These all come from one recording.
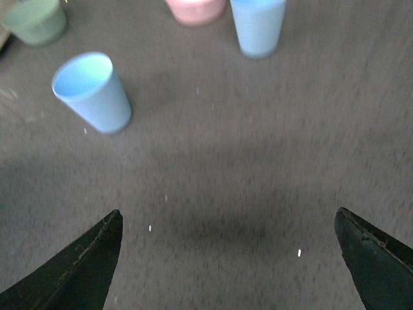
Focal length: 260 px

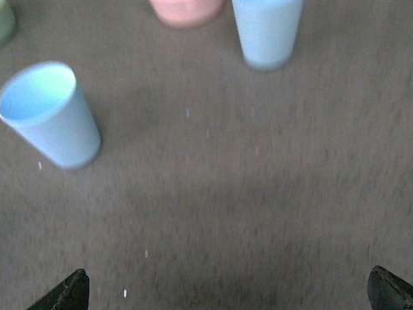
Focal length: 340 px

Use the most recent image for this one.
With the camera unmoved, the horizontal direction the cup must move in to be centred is right.
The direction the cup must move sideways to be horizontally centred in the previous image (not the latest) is right.
